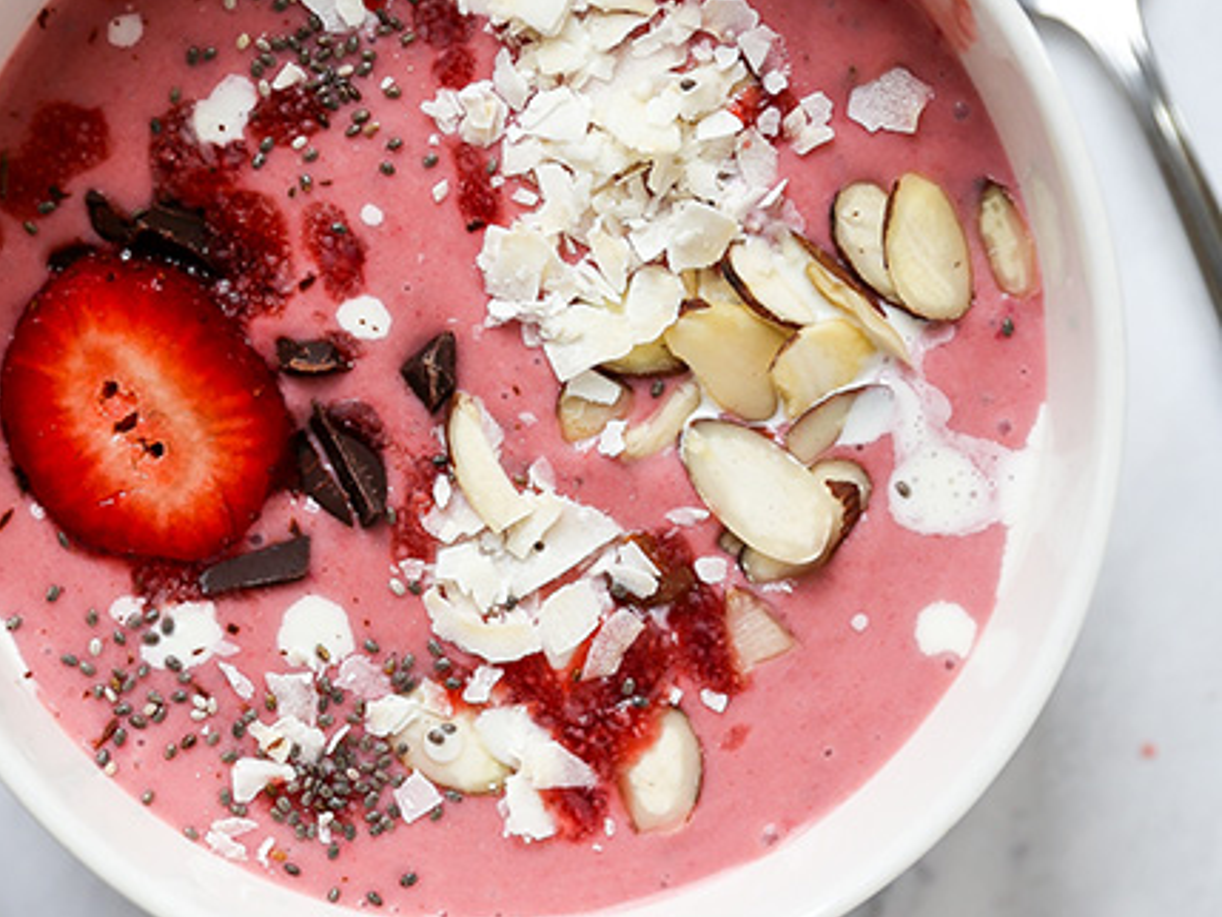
Where along the depth axis is the strawberry slice on smoothie near <141, 411>, counting from the camera?
The depth is 0.385 m.

If I'm looking through this camera, how far away is the sliced almond near <759, 491>?
About 0.387 m from the camera.

What's the z-distance of the almond slice near <927, 252> from the camera?
Roughly 0.386 m.

If I'm looking through this camera, how far away is the white ceramic bowl near <676, 915>?
About 0.390 m.

Say the depth of the spot at <568, 12>.
It's 0.383 m away.

